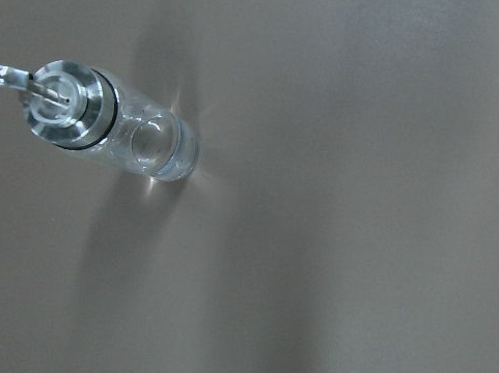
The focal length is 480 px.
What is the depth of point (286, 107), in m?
0.440
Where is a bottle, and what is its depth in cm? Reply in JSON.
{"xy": [79, 108], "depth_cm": 27.8}
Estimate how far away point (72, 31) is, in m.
0.459
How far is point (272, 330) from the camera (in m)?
0.432
